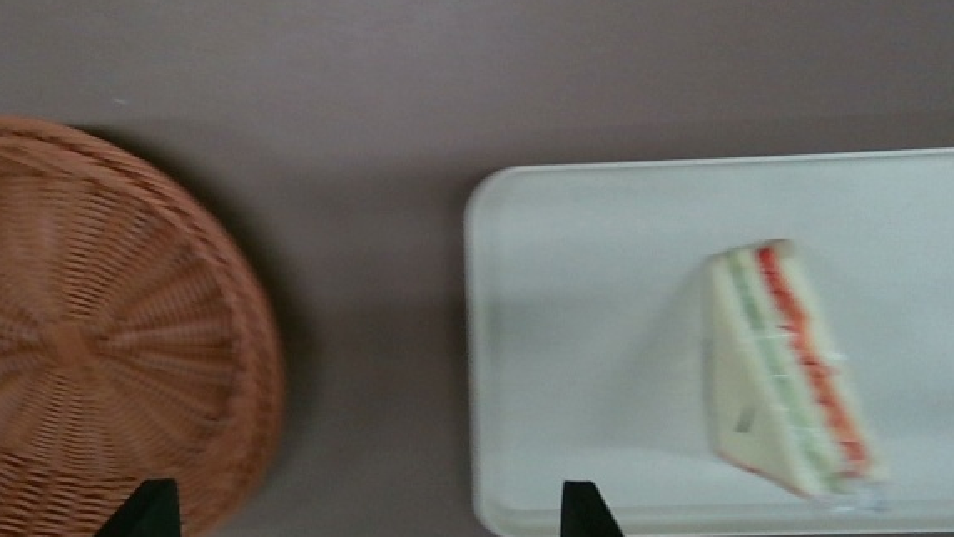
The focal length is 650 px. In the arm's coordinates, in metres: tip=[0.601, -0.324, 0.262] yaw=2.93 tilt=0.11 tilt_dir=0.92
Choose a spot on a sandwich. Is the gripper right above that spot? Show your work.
Sandwich: at (787, 375)
Spot straight below the gripper: (422, 254)
Gap right in the image ≈ 0.206 m
Gap up in the image ≈ -0.053 m
Image right, in the arm's axes = (cos(yaw), sin(yaw)) = (cos(2.93), sin(2.93)) = (-0.978, 0.210)
Image up, in the arm's axes = (-sin(yaw), cos(yaw)) = (-0.210, -0.978)
Move = gap right × image right + gap up × image up = 0.206 × (-0.978, 0.210) + (-0.053) × (-0.210, -0.978) = (-0.190, 0.095) m
Target = tip + move = (0.601, -0.324) + (-0.190, 0.095) = (0.411, -0.229) m
Length of the move = √((-0.190)² + 0.095²) = 0.212 m
Lined up (within 0.02 m)? 0.212 ≥ 0.02, so no
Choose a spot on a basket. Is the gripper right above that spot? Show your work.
Basket: at (54, 340)
Spot straight below the gripper: (422, 254)
Gap right in the image ≈ -0.246 m
Gap up in the image ≈ -0.057 m
Image right, in the arm's axes = (cos(yaw), sin(yaw)) = (cos(2.93), sin(2.93)) = (-0.978, 0.210)
Image up, in the arm's axes = (-sin(yaw), cos(yaw)) = (-0.210, -0.978)
Move = gap right × image right + gap up × image up = -0.246 × (-0.978, 0.210) + (-0.057) × (-0.210, -0.978) = (0.253, 0.004) m
Target = tip + move = (0.601, -0.324) + (0.253, 0.004) = (0.854, -0.320) m
Length of the move = √(0.253² + 0.004²) = 0.253 m
Lined up (within 0.02 m)? 0.253 ≥ 0.02, so no
